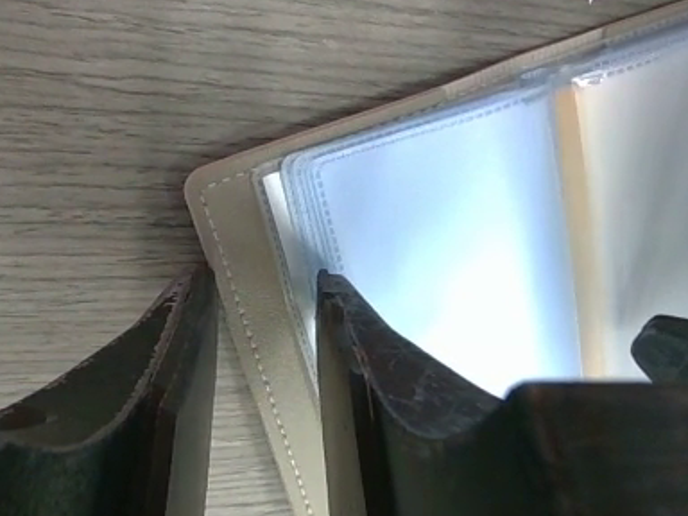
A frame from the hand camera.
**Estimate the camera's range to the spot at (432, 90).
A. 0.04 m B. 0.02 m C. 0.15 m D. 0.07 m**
C. 0.15 m

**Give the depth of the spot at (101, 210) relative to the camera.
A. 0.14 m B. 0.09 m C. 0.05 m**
A. 0.14 m

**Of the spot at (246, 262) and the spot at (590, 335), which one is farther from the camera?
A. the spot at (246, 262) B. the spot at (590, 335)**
B. the spot at (590, 335)

